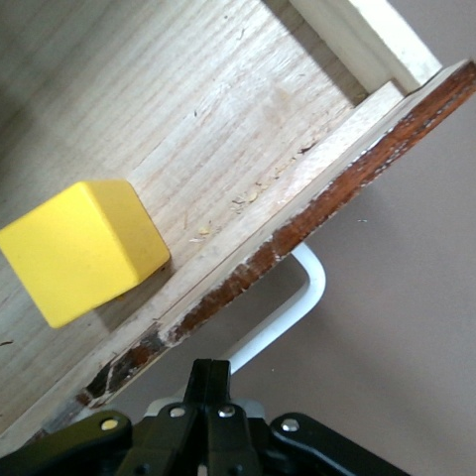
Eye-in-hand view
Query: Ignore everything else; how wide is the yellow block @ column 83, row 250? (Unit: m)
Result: roughly 0.067 meters
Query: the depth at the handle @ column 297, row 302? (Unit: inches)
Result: The camera is 8.6 inches from the handle @ column 297, row 302.
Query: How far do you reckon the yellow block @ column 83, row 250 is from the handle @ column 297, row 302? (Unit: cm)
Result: The distance is about 11.7 centimeters.
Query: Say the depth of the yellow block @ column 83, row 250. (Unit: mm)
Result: 162 millimeters or so.
